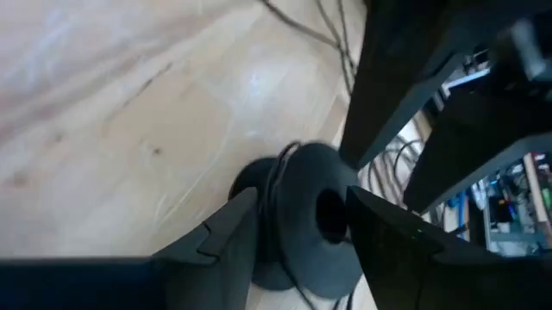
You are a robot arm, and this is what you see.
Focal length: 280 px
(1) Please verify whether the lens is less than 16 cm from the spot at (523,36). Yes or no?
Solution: Yes
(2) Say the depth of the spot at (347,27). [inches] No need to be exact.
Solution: 10 in
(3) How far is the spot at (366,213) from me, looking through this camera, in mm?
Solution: 87 mm
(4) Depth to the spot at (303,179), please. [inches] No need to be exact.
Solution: 5 in
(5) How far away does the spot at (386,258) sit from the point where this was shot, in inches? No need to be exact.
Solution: 3 in
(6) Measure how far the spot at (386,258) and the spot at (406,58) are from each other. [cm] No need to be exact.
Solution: 7 cm
